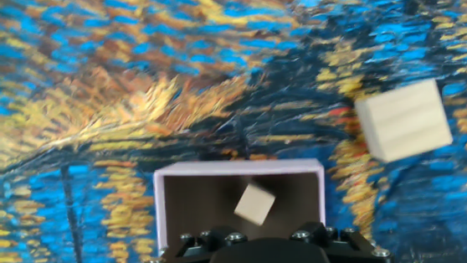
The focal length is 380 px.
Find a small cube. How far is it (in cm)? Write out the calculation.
Location: (402, 117)
Endpoints: (364, 133), (443, 111)
Apparent span = sqrt((443 - 364)^2 + (133 - 111)^2) = 82 px
Real span: about 7.2 cm
Depth = focal length * real span / apparent span = 380 * 7.2 / 82 = 33.4 cm
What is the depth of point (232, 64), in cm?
38.9
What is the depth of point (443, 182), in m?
0.390
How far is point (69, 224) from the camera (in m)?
0.405
